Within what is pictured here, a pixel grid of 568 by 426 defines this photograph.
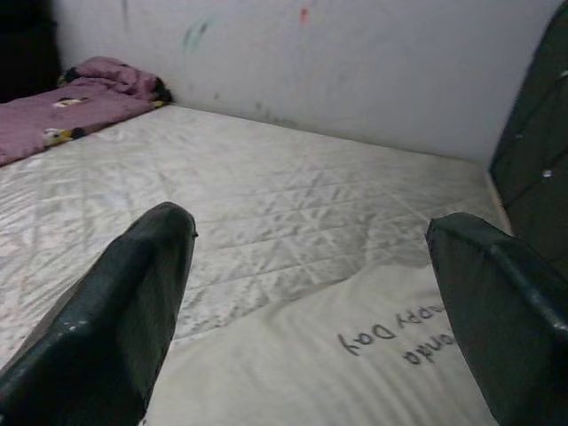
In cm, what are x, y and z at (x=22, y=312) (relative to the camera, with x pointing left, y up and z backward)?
(39.2, -15.7, -55.0)

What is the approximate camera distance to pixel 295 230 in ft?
2.58

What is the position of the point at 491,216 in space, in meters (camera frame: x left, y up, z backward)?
(-0.506, -0.020, -0.883)

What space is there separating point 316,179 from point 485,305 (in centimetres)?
92.5

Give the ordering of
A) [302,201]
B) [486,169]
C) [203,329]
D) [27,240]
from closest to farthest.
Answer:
[203,329] → [27,240] → [302,201] → [486,169]

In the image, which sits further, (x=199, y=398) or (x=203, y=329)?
(x=203, y=329)

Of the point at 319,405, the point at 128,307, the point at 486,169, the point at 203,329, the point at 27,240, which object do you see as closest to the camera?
the point at 128,307

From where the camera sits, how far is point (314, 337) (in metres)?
0.37

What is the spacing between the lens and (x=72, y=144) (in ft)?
3.58

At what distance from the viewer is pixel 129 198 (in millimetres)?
849

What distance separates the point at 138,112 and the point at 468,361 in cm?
142.4

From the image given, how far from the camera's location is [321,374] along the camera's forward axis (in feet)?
1.07

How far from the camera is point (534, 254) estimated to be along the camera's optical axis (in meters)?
0.07

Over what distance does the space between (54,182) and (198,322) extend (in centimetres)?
59.5

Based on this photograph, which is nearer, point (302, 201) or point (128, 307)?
point (128, 307)

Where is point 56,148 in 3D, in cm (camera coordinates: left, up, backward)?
(66.1, 17.5, -106.1)

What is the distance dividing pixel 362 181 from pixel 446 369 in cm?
70.2

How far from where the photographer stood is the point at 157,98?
1.42 m

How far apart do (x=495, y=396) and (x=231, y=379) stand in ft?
0.96

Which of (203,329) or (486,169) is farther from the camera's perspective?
(486,169)

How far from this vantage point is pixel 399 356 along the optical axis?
345mm

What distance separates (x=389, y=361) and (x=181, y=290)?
0.30m

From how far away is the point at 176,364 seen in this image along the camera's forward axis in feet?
1.17
